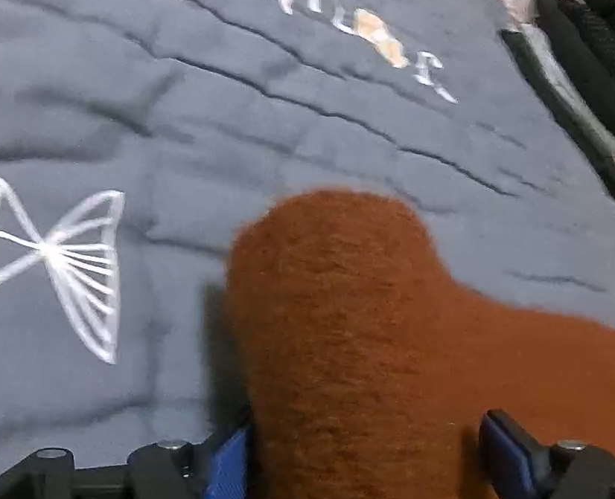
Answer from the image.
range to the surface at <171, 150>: 19.5 centimetres
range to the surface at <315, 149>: 26.2 centimetres
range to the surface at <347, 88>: 32.5 centimetres
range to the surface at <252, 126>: 23.8 centimetres
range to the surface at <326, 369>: 12.6 centimetres
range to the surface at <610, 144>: 67.5 centimetres
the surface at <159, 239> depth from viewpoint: 17.0 centimetres
